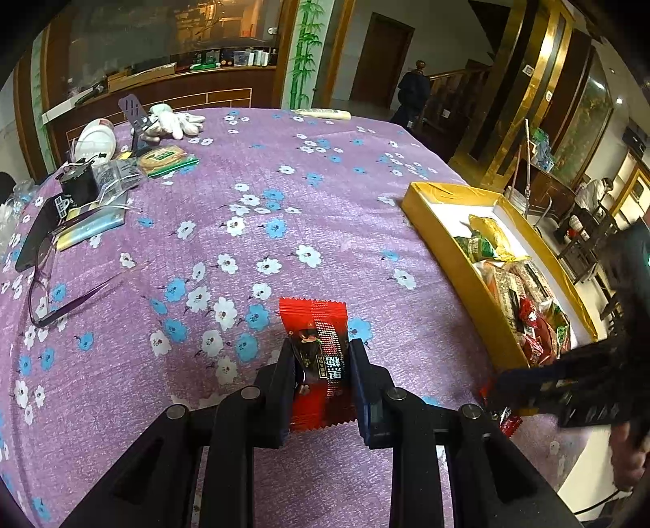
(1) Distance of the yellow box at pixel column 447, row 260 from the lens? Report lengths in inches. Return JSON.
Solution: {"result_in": 10.0}
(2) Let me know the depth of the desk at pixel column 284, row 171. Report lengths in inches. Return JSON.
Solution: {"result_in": 13.1}
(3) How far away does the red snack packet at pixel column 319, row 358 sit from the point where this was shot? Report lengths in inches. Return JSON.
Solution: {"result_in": 4.3}
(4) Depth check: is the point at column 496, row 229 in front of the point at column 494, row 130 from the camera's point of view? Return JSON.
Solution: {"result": true}
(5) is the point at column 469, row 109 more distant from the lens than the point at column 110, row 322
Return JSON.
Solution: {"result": true}
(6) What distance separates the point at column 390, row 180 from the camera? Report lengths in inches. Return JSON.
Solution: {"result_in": 14.8}
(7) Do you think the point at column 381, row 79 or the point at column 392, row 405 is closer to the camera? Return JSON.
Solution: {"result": "point at column 392, row 405"}
